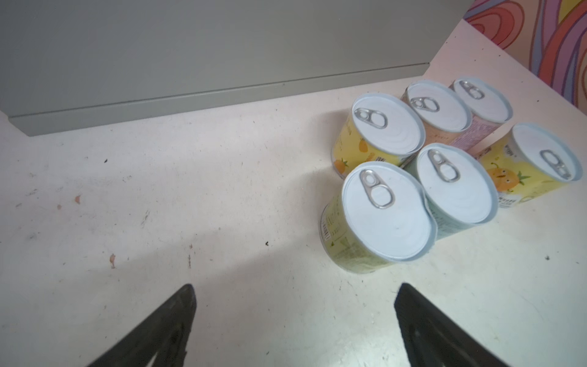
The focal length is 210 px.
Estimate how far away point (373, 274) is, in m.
0.189
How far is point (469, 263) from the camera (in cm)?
21.1
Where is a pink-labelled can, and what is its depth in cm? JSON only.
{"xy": [490, 106], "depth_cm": 24.7}
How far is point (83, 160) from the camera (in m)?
0.192
